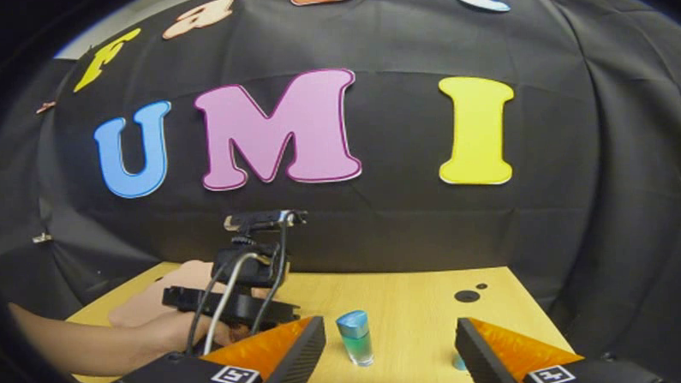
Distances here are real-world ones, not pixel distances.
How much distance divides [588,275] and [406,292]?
0.562 m

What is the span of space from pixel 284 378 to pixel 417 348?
346mm

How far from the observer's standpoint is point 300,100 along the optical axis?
490 millimetres

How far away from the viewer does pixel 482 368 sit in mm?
71

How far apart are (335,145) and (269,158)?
145 mm

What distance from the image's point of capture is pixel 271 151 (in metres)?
0.531

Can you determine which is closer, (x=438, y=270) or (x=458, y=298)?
(x=458, y=298)

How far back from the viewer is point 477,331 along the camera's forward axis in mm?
98

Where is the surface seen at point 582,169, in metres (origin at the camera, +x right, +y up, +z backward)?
(0.591, 0.106, -0.424)

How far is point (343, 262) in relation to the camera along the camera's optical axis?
613 millimetres

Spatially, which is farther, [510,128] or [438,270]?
[438,270]

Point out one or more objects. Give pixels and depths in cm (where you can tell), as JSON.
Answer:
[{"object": "teal bottle", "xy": [355, 337], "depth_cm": 27.3}, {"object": "suitcase", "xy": [147, 307]}]

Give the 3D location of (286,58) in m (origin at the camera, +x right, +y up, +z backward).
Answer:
(-0.130, 0.332, -0.469)

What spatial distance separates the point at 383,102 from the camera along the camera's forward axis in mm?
473

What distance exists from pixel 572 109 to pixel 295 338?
718 mm

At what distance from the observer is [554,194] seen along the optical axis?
46.2 centimetres

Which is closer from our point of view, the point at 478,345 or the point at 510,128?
the point at 478,345

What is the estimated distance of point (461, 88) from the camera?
0.436 meters
